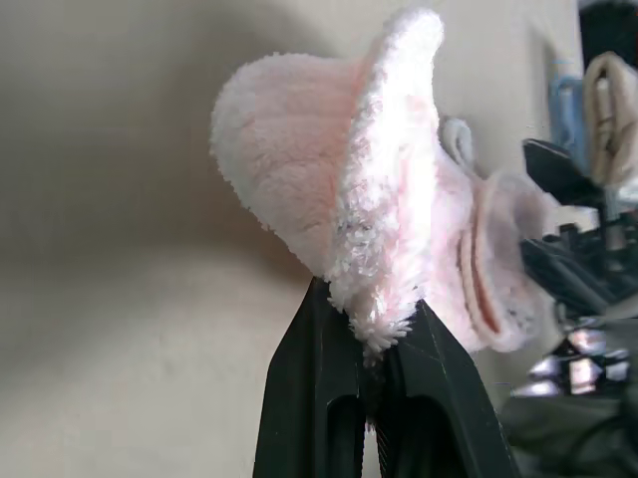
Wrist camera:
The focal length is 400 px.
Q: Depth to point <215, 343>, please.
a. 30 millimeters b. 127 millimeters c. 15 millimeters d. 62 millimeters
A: b
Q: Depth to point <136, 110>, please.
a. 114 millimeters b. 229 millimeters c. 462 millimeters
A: a
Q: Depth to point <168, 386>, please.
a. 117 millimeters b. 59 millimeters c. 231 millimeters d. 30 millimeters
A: a
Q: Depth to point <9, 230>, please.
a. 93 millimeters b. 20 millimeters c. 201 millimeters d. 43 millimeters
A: a
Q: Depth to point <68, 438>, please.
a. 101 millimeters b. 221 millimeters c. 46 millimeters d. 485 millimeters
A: a
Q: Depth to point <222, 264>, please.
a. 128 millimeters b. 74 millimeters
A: a
